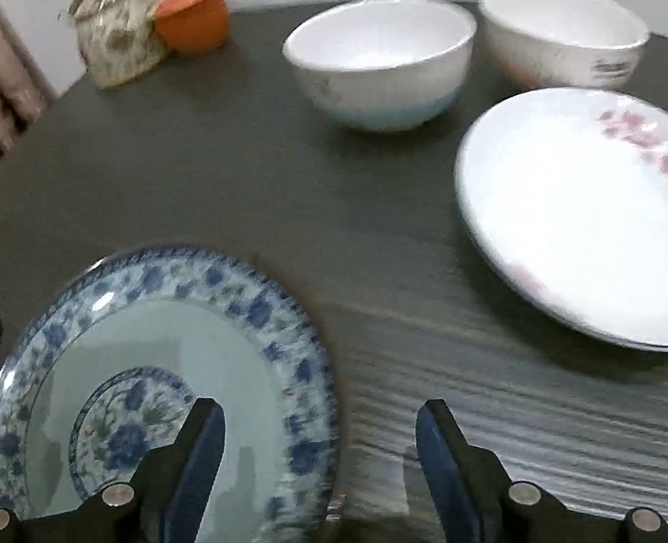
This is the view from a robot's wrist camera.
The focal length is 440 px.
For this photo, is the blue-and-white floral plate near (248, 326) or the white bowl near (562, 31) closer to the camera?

The blue-and-white floral plate

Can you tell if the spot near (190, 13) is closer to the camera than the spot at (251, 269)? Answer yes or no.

No

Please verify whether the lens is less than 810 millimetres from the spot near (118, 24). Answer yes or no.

Yes

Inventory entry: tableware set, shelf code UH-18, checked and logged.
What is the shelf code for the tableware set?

The shelf code is UH-18.

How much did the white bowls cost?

The photo doesn't show what the bowls cost, so I can't tell.

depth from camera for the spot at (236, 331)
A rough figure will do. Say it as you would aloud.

One hundred ninety-seven millimetres

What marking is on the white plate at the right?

It has pink flowers near its edge.

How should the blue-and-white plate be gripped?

Hold it gently by the rim and keep it level, since it could chip or break if dropped.

